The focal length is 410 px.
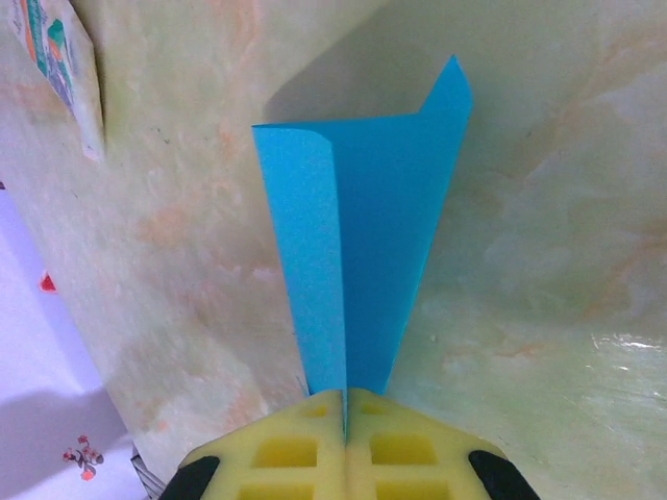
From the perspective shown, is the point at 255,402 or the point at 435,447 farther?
the point at 255,402

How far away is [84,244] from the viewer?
1.214ft

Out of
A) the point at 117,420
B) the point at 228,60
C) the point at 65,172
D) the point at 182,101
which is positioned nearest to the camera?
the point at 228,60

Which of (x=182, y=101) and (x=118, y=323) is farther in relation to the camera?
(x=118, y=323)

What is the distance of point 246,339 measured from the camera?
0.215 meters

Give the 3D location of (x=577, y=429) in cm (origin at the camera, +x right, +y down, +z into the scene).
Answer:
(6.2, 4.6, 10.4)

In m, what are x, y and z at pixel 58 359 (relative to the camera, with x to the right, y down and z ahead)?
(-0.435, 0.171, 0.630)

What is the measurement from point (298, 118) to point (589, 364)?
0.106 metres

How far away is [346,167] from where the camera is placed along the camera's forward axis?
9.6 centimetres

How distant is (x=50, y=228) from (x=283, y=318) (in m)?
0.406

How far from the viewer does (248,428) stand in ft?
0.238

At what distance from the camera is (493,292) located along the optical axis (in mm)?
106

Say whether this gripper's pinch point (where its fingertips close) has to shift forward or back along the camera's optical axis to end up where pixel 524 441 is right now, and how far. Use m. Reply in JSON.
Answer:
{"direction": "forward", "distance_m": 0.024}

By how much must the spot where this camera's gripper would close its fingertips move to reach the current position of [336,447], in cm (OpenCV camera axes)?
(-0.2, -0.4, -2.7)

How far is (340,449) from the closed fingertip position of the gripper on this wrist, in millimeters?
28

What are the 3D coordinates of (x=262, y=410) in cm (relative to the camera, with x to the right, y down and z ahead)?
(-4.3, 9.3, 23.5)

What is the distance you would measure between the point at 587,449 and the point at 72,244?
451mm

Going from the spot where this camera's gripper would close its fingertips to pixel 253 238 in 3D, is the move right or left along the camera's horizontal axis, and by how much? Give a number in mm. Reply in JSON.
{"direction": "left", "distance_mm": 37}

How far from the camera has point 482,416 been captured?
12.4 centimetres

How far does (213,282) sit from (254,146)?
9.4cm

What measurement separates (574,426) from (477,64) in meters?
0.093

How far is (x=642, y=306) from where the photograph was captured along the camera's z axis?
0.084 m

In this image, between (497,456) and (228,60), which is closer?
(497,456)

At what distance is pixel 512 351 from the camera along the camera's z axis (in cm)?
10.9

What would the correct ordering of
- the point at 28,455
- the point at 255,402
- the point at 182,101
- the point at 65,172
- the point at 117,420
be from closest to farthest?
1. the point at 182,101
2. the point at 255,402
3. the point at 65,172
4. the point at 28,455
5. the point at 117,420

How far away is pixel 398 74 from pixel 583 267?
63 millimetres

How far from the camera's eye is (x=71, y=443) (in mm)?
626
